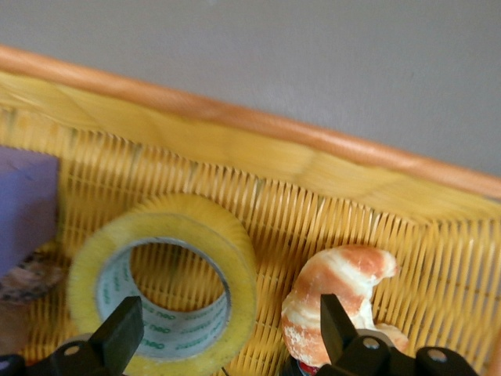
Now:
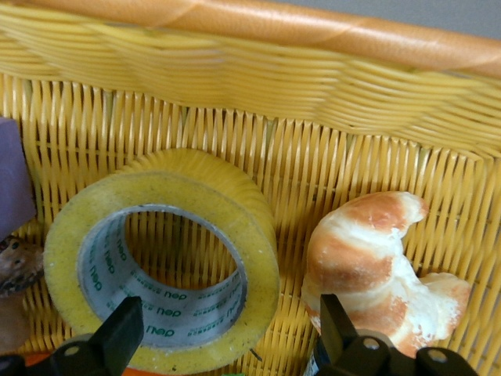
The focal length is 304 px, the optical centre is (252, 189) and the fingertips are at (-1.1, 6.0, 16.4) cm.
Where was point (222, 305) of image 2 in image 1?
[206, 326]
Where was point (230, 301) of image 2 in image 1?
[214, 323]
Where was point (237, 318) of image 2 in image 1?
[220, 335]
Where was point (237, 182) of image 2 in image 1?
[230, 224]
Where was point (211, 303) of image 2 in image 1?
[197, 324]
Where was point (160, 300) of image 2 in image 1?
[153, 318]
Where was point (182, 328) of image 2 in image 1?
[170, 343]
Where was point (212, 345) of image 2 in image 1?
[196, 358]
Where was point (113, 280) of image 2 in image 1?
[118, 297]
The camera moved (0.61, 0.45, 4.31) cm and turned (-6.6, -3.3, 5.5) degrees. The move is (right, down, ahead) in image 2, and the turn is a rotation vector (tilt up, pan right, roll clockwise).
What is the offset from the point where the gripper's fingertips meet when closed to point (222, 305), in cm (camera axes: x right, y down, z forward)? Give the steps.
Match in image 1: (206, 326)
Lens distortion: small
Corrected for the turn = (206, 326) rotated by (6.6, 3.3, -5.5) degrees = (236, 288)
Disparity in y = 288 − 305 = -17 px
Pixels from centre = 288 − 189 = 99 px
Depth = (focal length × move down − pixels from centre × move ahead) / disparity = (304 × 0.45 − 99 × 4.31) / (-17) = (136.8 − 426.69) / (-17) = -289.89 / (-17) = 17.1 cm
Right of the camera = (x − centre x) × depth / focal length = (222 − 252) × 17.1 / 304 = -1.7 cm
Down from the camera = (y − centre y) × depth / focal length = (305 − 189) × 17.1 / 304 = 6.5 cm
Offset = (right, down, depth) − fingertips = (-1.7, 6.5, 17.1) − (-1.1, 6.0, 16.4) = (-0.6, 0.5, 0.7) cm
Between the fingers? maybe
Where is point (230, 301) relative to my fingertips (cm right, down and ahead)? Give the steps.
Match in image 1: (214, 323)
Lens distortion: small
Corrected for the turn = (214, 323) rotated by (6.6, 3.3, -5.5) degrees = (244, 285)
Disparity in y = 285 − 301 = -16 px
Pixels from centre = 285 − 189 = 96 px
Depth = (focal length × move down − pixels from centre × move ahead) / disparity = (304 × 0.45 − 96 × 4.31) / (-16) = (136.8 − 413.76) / (-16) = -276.96 / (-16) = 17.3 cm
Right of the camera = (x − centre x) × depth / focal length = (230 − 252) × 17.3 / 304 = -1.3 cm
Down from the camera = (y − centre y) × depth / focal length = (301 − 189) × 17.3 / 304 = 6.4 cm
Offset = (right, down, depth) − fingertips = (-1.3, 6.4, 17.3) − (-1.1, 6.0, 16.4) = (-0.2, 0.4, 0.9) cm
Between the fingers? maybe
